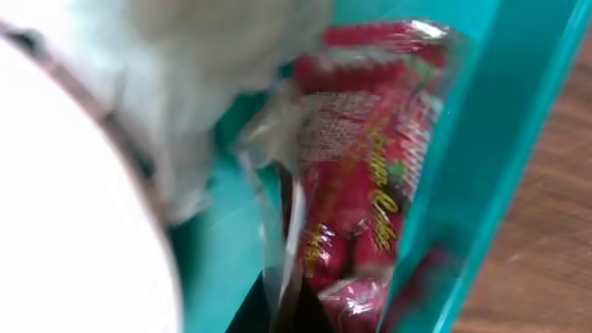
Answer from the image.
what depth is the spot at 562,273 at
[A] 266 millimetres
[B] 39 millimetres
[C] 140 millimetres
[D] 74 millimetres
C
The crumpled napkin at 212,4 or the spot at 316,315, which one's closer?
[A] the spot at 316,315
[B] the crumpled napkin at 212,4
A
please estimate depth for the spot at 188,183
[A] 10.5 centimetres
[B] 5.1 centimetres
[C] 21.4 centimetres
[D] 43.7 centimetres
A
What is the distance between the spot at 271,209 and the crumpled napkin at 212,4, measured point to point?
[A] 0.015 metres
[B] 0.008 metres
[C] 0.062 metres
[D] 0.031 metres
C
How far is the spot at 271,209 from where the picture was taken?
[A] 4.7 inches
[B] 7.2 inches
A
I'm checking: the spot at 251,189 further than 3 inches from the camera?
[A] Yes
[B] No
A
